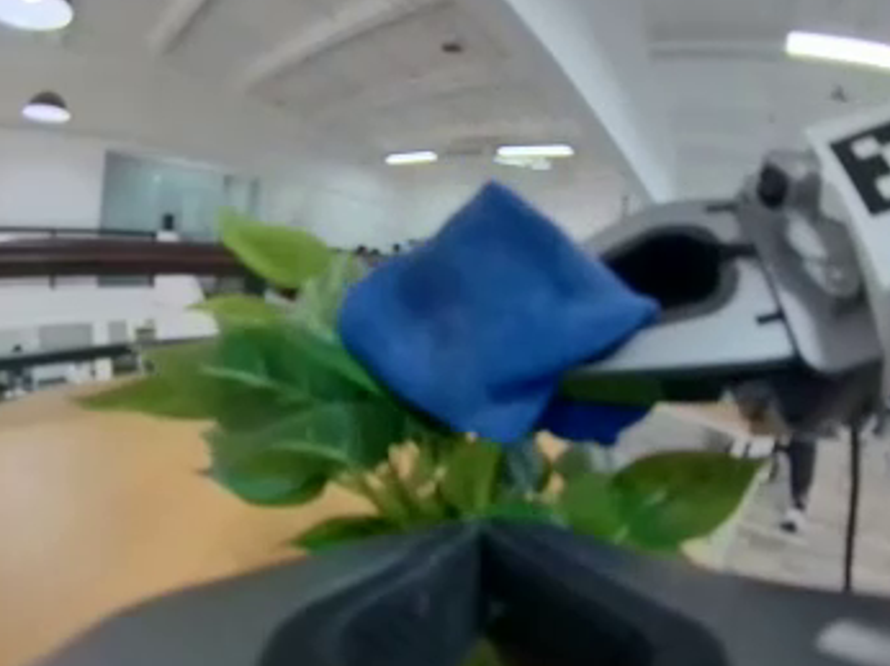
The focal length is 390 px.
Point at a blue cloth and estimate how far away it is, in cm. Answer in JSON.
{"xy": [474, 327], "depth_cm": 12.8}
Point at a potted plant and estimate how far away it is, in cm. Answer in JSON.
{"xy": [297, 417], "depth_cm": 13.7}
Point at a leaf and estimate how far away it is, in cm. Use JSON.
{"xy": [291, 263], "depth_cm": 15.0}
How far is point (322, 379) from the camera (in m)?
0.138
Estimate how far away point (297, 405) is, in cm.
13.7
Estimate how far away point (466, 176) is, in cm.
623.8
